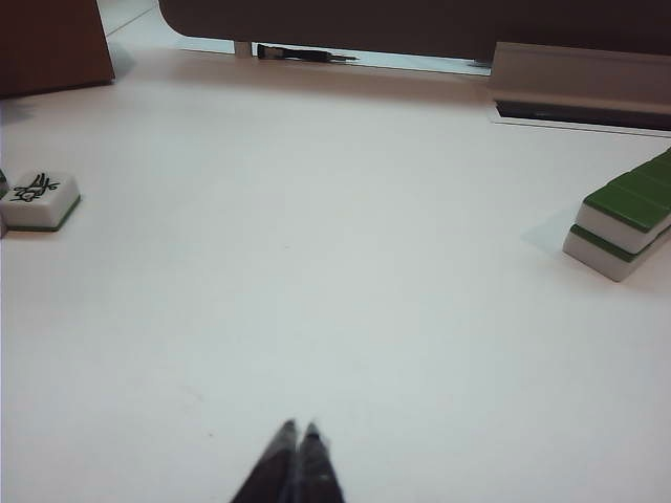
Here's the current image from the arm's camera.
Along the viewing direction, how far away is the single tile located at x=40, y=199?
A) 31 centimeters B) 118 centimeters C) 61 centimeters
A)
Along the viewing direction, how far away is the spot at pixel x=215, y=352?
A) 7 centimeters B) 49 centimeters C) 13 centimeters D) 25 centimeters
D)
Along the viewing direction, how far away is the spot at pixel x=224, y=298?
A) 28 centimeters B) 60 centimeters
A)
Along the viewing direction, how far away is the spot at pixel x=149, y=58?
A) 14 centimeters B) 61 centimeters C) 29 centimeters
B)
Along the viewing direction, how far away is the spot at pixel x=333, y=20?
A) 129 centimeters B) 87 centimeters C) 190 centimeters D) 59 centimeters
D)
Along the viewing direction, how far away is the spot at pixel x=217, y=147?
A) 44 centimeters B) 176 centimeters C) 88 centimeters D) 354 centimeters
A)
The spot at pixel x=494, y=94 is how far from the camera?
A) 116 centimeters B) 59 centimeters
B)
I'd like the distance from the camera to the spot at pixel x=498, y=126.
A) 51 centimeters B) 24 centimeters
A)
